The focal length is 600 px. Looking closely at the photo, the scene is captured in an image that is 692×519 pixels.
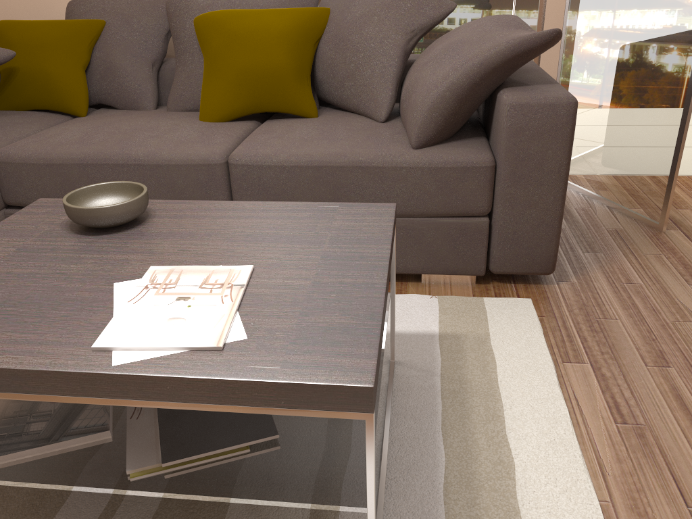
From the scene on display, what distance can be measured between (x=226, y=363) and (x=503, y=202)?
59.5 inches

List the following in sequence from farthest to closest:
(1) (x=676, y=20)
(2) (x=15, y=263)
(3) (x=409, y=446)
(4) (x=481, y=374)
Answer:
1. (1) (x=676, y=20)
2. (4) (x=481, y=374)
3. (3) (x=409, y=446)
4. (2) (x=15, y=263)

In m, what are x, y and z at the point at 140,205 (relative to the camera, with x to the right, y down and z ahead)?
(-0.55, -0.15, 1.62)

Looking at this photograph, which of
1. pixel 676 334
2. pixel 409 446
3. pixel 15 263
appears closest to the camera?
pixel 15 263

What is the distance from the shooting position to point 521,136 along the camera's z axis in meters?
2.14

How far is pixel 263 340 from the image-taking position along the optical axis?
1109 mm

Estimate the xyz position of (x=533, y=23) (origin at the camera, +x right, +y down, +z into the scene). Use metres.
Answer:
(1.04, -1.32, 3.34)

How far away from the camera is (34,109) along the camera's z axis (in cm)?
310

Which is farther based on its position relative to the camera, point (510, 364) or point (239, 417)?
point (510, 364)

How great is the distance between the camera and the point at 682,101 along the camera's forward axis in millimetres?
2651

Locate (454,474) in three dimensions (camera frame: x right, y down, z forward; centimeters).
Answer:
(28, 55, 153)

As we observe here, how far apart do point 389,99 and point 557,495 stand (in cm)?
168

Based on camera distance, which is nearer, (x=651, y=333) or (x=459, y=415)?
(x=459, y=415)

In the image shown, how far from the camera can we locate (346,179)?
7.48ft

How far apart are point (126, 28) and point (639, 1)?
251cm

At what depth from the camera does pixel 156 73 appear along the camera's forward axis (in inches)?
124

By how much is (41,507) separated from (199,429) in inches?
20.6

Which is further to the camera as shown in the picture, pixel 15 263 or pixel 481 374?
pixel 481 374

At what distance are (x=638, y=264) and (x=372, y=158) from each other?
4.16 feet

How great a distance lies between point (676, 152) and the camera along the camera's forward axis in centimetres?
271

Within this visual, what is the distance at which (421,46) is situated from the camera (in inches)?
136

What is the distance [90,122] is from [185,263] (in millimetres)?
1718

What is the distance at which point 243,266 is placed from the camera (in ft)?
4.51
